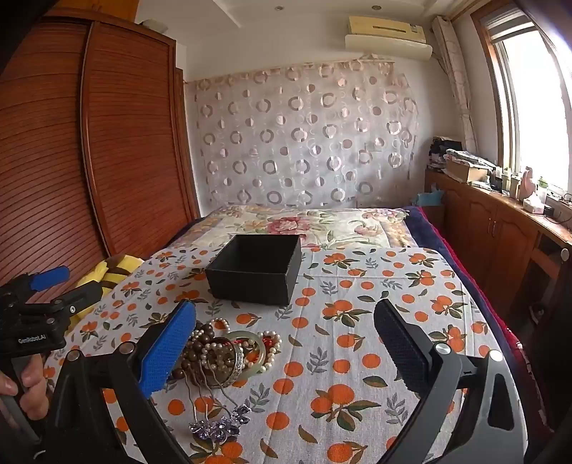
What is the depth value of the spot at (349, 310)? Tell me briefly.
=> Close to 0.29 m.
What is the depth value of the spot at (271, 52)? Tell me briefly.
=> Close to 1.61 m.
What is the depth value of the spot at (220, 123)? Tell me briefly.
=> Close to 2.00 m.
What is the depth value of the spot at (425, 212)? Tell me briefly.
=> Close to 1.57 m.
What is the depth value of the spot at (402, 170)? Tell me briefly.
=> Close to 1.88 m.
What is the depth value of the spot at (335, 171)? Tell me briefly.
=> Close to 2.05 m.
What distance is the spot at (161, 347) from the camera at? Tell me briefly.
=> Estimated at 0.07 m.
